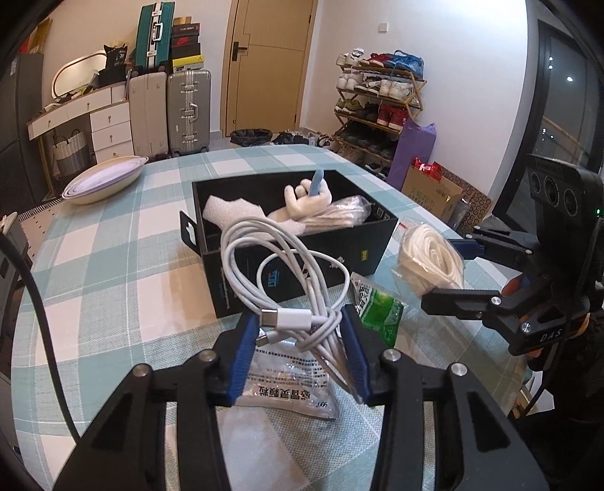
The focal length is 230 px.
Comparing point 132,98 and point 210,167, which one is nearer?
point 210,167

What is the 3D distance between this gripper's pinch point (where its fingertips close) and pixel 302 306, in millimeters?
82

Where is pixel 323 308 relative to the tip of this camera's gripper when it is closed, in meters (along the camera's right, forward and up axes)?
(0.011, -0.021, 0.007)

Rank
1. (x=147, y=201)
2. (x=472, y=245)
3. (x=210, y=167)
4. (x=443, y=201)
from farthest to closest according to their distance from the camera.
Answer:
(x=443, y=201) → (x=210, y=167) → (x=147, y=201) → (x=472, y=245)

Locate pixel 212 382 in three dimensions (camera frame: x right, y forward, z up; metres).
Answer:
(-0.030, 0.067, -0.045)

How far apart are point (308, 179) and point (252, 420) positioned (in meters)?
0.256

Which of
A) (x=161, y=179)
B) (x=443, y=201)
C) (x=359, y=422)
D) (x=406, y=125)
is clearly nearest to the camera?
(x=359, y=422)

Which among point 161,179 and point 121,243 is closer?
point 121,243

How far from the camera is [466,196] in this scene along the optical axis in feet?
3.805

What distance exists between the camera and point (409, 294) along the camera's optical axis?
5.45 inches

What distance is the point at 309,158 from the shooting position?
538 mm

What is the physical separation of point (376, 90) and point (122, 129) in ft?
6.187

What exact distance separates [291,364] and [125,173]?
0.393 m

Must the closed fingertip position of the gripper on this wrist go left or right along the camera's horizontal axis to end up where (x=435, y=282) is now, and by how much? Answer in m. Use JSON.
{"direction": "right", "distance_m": 0.084}

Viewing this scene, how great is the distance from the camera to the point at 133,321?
6.42 inches

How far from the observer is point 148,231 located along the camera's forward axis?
0.259 metres

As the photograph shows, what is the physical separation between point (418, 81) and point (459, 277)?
5.435 feet

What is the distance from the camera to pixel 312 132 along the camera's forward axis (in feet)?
7.697

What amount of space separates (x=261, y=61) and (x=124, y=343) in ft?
8.532

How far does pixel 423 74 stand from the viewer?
1093 mm

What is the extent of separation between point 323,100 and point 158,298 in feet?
8.339

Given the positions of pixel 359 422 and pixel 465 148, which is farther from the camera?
pixel 465 148

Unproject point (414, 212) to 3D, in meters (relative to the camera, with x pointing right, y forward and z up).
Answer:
(0.212, 0.394, 0.072)

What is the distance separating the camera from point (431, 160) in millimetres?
1340

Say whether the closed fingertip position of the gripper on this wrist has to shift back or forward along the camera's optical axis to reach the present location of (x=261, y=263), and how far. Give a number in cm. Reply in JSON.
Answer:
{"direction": "forward", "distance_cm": 2.4}

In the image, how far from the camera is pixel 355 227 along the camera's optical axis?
0.187m

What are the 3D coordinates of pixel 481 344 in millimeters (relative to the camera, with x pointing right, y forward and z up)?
(205, 189, -106)
